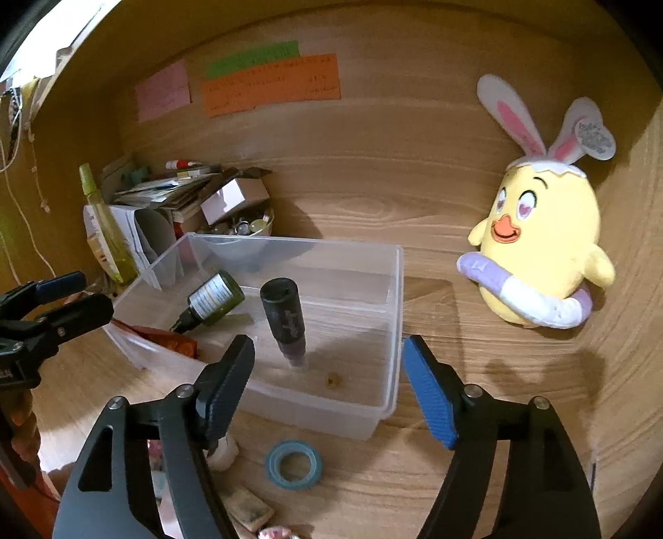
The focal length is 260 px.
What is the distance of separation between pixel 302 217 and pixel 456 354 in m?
0.282

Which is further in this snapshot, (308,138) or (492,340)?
(308,138)

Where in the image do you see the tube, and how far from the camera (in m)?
(284, 321), 0.170 m

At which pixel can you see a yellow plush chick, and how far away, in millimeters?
[543,245], 159 millimeters

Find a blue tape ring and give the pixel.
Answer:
[293, 464]

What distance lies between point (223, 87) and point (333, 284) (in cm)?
32.4

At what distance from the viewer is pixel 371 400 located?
19.0cm

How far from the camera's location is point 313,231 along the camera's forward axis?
15.28 inches

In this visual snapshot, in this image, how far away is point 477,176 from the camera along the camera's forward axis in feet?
0.882

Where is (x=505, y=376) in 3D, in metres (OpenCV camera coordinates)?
(0.170, 0.095, 0.185)

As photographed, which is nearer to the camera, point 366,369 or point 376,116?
point 366,369

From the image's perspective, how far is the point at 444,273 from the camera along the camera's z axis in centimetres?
31.3

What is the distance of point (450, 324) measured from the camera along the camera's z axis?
246mm

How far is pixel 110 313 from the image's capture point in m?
0.109

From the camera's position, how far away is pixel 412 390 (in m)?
0.194

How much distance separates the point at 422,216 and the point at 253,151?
258mm

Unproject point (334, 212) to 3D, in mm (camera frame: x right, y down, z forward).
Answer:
(11, -90, 362)

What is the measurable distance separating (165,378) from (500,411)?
0.894 feet

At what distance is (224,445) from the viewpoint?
0.147m
